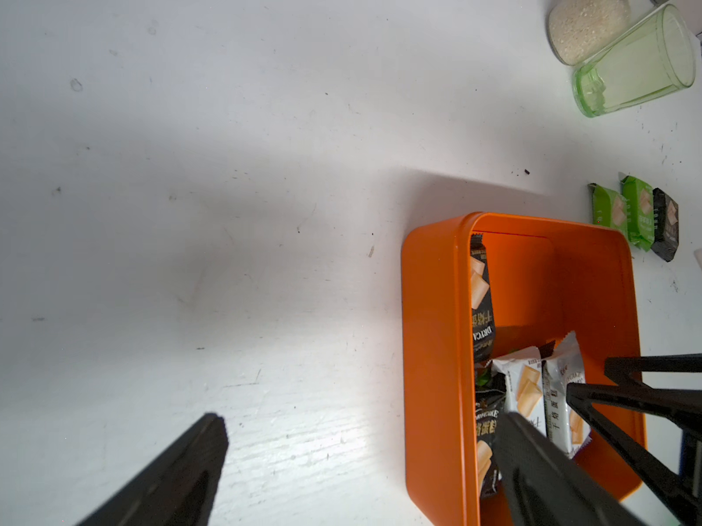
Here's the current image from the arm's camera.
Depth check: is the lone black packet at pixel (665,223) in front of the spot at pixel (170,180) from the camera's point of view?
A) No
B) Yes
A)

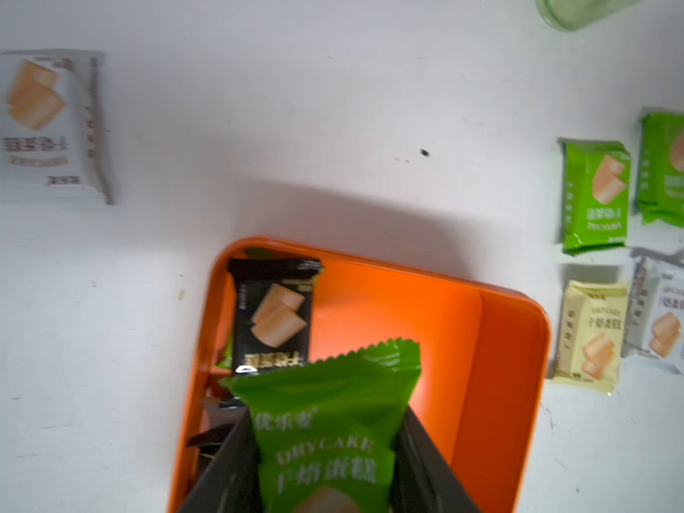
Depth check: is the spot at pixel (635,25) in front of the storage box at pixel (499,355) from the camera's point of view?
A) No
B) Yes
A)

